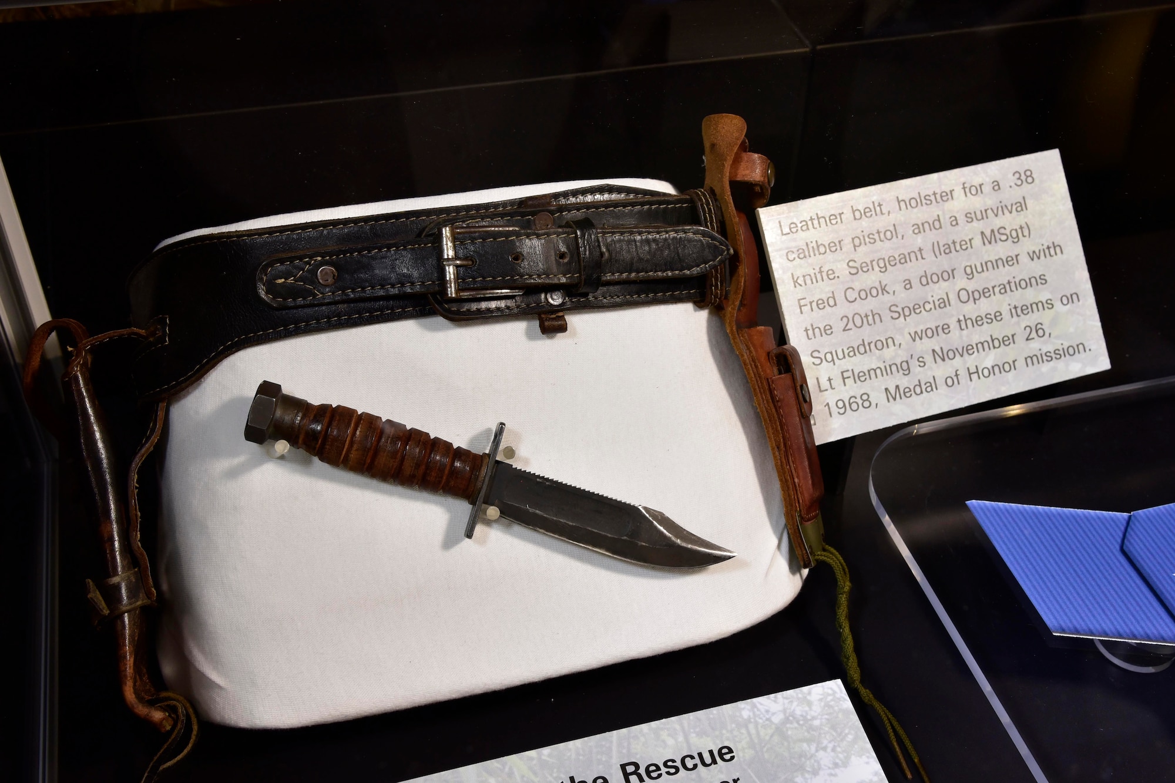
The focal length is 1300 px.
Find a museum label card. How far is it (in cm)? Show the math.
Pixel: (934, 293)
Opposite edges: (784, 319), (1084, 265)
Size in pixels = sqrt((1084 - 784)^2 + (319 - 265)^2) = 305 px
Actual size: about 17.2 cm
Distance = focal length * actual size / size in pixels = 1300 * 17.2 / 305 = 73.3 cm
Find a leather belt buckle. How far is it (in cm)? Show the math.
Pixel: (466, 262)
Opposite edges: (452, 226), (479, 298)
Size in pixels = sqrt((479 - 452)^2 + (298 - 226)^2) = 77 px
Actual size: about 3.6 cm
Distance = focal length * actual size / size in pixels = 1300 * 3.6 / 77 = 60.8 cm
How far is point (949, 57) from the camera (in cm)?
81.8
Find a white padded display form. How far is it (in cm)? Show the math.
Pixel: (406, 562)
Opposite edges: (162, 585), (764, 440)
Size in pixels = sqrt((764 - 162)^2 + (585 - 440)^2) = 619 px
Actual size: about 29.4 cm
Distance = focal length * actual size / size in pixels = 1300 * 29.4 / 619 = 61.7 cm
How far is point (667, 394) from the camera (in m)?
0.648
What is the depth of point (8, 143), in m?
0.678
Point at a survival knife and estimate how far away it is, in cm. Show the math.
Pixel: (473, 480)
Opposite edges: (251, 406), (727, 557)
Size in pixels = sqrt((727 - 251)^2 + (557 - 406)^2) = 499 px
Actual size: about 23.0 cm
Distance = focal length * actual size / size in pixels = 1300 * 23.0 / 499 = 59.9 cm
